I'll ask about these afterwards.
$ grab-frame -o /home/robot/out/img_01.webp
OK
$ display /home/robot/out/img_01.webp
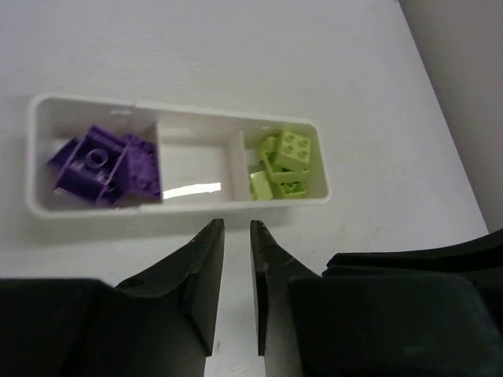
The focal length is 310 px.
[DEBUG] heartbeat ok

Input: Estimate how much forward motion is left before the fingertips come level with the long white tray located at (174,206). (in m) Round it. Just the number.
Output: 0.07
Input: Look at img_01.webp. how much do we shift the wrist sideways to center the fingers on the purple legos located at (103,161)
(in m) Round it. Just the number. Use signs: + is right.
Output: -0.11
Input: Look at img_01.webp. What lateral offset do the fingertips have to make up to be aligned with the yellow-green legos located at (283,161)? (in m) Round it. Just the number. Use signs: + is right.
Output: 0.04
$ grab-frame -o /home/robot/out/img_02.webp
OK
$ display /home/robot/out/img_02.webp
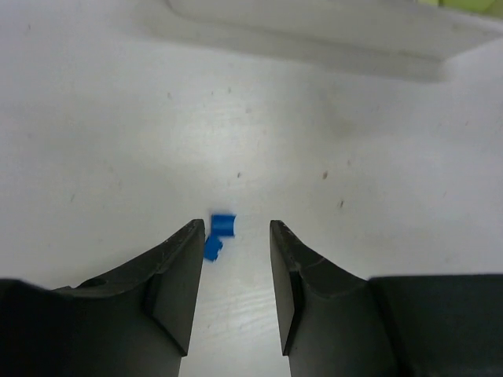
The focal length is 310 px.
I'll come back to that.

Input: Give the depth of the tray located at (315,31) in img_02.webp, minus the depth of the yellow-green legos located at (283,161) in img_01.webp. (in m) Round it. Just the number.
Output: -0.09
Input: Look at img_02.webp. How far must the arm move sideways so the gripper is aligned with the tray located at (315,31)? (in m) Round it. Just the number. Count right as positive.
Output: 0.05
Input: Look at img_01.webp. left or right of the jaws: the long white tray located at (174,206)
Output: left
